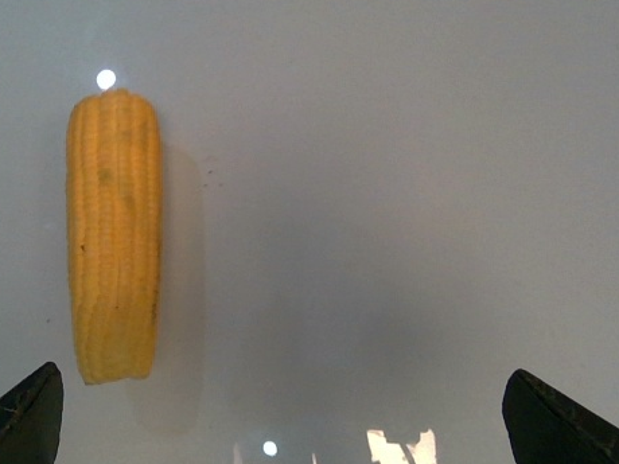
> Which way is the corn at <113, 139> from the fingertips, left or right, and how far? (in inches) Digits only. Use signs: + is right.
-2.9
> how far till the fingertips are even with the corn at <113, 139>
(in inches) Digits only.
7.8
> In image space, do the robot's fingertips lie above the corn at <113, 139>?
no
